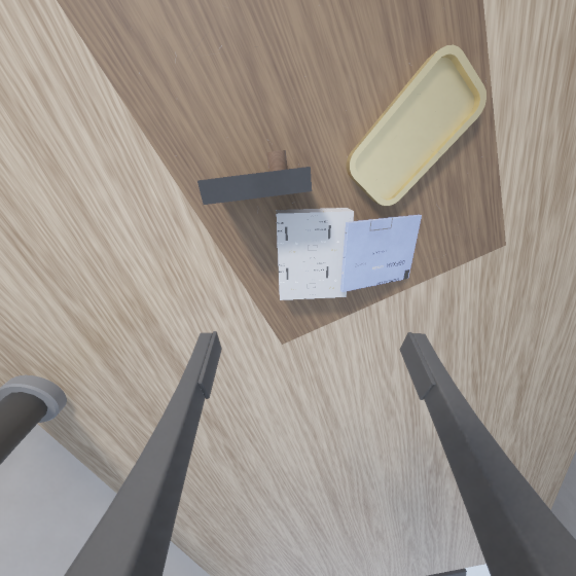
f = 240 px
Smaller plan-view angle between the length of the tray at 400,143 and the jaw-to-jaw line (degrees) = 50
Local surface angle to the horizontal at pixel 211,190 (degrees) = 0
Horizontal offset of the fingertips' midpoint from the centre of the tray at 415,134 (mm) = 176
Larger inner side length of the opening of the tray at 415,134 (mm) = 134
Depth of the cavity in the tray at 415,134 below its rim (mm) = 8
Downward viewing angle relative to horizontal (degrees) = 64
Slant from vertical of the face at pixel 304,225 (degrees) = 90
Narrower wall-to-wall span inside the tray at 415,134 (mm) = 67
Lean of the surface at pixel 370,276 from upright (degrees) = 73
